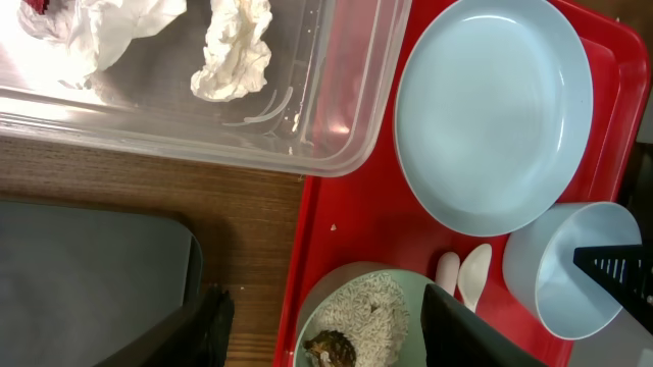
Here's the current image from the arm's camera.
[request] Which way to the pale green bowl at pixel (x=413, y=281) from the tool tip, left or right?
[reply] right
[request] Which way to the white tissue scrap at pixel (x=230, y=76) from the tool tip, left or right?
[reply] left
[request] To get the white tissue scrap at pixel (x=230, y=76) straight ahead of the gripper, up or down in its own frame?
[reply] up
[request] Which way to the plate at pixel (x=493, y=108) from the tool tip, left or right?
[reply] right
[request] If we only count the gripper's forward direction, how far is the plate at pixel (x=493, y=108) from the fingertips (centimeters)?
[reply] about 19.5 centimeters
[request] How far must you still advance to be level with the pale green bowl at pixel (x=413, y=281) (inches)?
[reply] about 4.4 inches
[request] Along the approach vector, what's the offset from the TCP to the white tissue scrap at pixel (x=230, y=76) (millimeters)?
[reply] about 126 millimeters
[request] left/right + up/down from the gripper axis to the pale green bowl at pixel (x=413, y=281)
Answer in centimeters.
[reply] right: 6.3 centimeters / down: 9.6 centimeters
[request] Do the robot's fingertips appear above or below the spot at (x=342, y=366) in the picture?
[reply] above
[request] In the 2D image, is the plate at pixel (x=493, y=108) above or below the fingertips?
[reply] above
